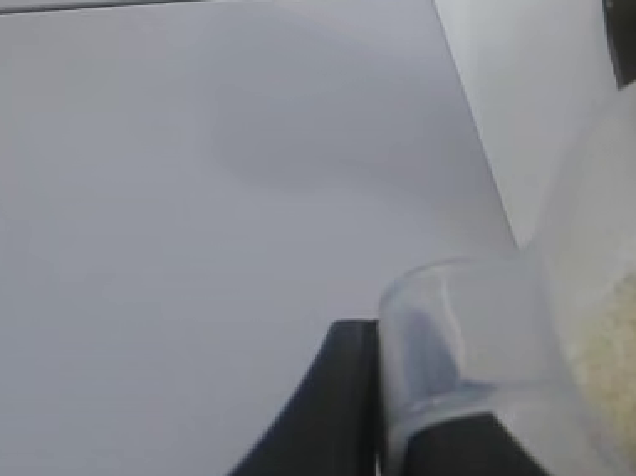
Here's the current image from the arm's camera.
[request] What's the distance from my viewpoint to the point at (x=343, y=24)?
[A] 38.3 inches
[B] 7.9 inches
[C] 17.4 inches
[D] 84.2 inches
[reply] [C] 17.4 inches
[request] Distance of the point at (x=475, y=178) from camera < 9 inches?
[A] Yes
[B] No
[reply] [B] No
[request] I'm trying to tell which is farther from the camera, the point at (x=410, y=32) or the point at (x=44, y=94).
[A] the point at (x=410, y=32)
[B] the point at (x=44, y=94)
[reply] [A] the point at (x=410, y=32)
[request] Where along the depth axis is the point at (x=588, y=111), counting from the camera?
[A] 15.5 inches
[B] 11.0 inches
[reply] [A] 15.5 inches
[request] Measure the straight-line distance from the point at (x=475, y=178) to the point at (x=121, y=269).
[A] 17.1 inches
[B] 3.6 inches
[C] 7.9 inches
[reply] [C] 7.9 inches
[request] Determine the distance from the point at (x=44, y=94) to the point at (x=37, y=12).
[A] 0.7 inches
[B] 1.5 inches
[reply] [B] 1.5 inches
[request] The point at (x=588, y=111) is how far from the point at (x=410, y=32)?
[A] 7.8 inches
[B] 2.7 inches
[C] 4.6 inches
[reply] [C] 4.6 inches
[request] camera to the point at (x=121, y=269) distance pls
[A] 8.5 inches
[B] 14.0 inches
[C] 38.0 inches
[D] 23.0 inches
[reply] [B] 14.0 inches
